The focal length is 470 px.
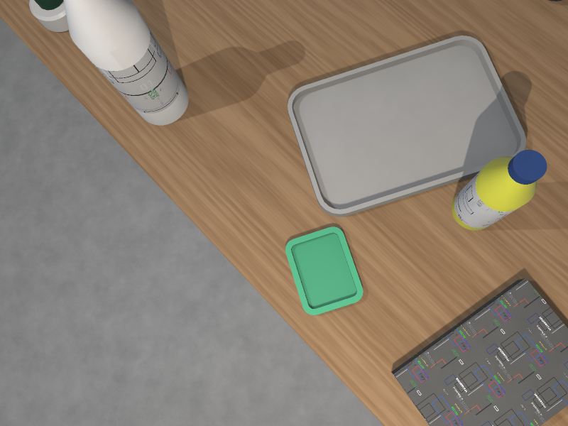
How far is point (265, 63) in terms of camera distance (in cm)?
68.1

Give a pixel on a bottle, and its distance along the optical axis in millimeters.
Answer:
(498,189), 470 millimeters

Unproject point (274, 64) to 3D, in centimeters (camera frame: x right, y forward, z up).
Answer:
(-1.4, 67.9, 21.2)

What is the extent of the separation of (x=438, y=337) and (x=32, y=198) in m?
1.206

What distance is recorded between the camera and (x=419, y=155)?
0.626m

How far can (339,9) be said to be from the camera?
0.689 metres

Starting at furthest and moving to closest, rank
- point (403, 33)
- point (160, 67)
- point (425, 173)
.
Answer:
point (403, 33) > point (425, 173) > point (160, 67)

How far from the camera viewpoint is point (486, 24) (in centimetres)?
66.2

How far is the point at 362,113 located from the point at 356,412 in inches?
31.24

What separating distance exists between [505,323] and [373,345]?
0.154m

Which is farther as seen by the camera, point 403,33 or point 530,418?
point 403,33

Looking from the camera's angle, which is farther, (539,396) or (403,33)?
(403,33)

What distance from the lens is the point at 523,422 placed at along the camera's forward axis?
0.523 metres

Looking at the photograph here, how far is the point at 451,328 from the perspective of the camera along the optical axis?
0.572 m

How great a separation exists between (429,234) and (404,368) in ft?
0.553

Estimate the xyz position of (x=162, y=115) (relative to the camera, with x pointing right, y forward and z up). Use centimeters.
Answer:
(-16.6, 64.6, 13.3)

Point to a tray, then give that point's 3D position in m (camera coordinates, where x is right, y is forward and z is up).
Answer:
(324, 270), at (0.051, 0.603, -0.074)

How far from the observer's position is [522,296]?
0.552 metres

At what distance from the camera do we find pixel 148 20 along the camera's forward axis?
716 mm
